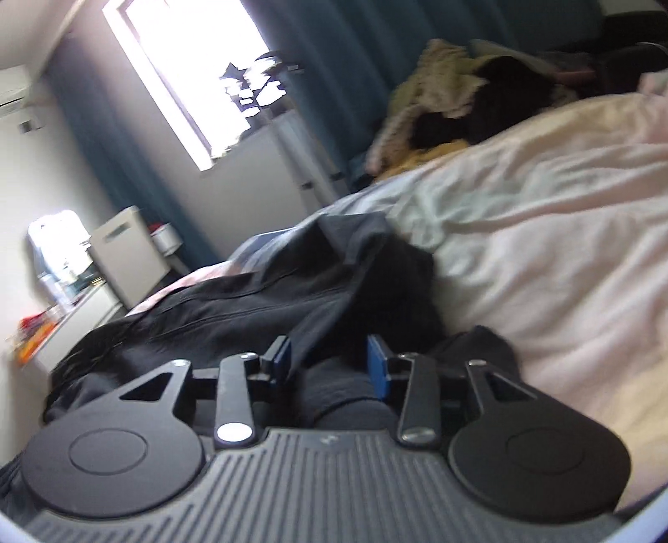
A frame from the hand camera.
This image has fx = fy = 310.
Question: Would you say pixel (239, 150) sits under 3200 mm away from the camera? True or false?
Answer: true

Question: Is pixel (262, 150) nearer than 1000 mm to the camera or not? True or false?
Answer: false

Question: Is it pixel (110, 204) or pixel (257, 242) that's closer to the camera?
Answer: pixel (257, 242)

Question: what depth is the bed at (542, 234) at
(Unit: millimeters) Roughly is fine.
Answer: about 185 mm

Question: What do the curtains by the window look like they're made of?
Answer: They look like they're made of fabric.

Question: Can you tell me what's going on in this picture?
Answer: A gripper is positioned in front of a dark garment lying on a bed with pastel bedding, in a bedroom with a bright window, blue curtains and a pile of clothes in the background.

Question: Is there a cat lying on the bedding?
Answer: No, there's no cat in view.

